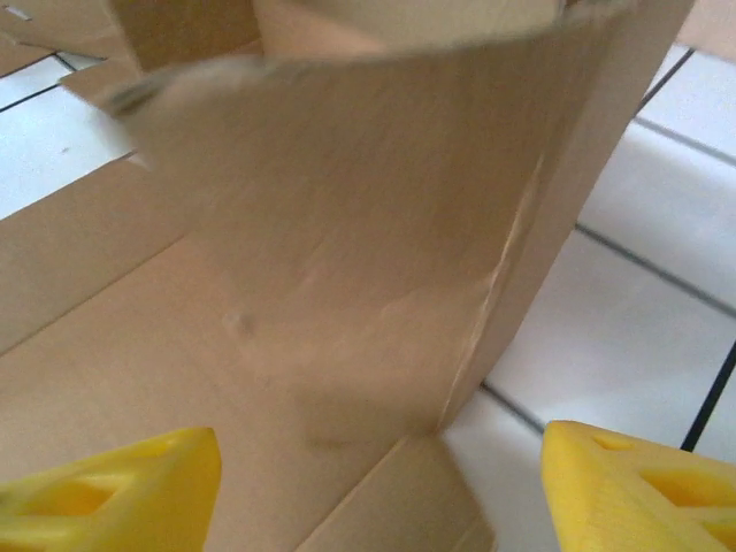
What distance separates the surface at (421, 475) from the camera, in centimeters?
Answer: approximately 16.1 cm
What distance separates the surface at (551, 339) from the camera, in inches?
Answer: approximately 7.5 in
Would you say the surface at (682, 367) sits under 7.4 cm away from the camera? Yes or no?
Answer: no
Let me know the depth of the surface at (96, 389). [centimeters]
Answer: approximately 18.1 cm
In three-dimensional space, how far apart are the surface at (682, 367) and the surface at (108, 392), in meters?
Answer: approximately 0.231 m
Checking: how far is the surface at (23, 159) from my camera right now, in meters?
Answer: approximately 0.259 m
